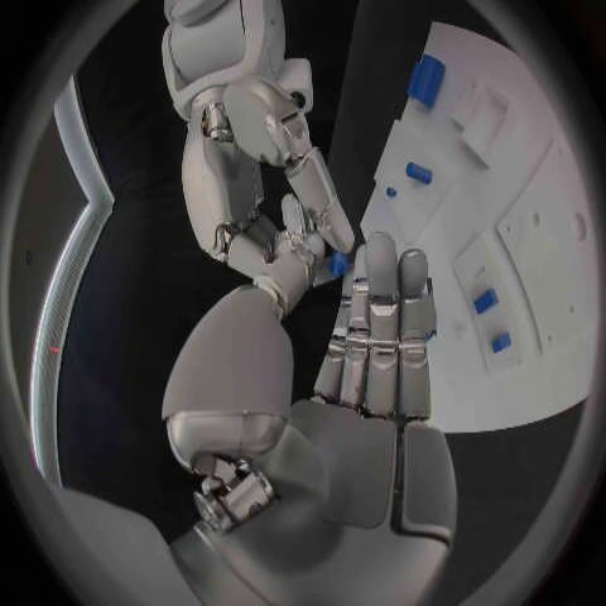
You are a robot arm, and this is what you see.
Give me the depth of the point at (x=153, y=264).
Around 68.4cm.
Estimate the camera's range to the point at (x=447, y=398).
Around 16.8cm.
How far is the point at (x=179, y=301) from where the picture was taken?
Around 63.0cm.
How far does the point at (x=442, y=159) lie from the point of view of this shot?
Around 14.6cm.
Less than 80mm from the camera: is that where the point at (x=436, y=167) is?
No.
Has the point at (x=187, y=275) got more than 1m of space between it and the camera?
No.
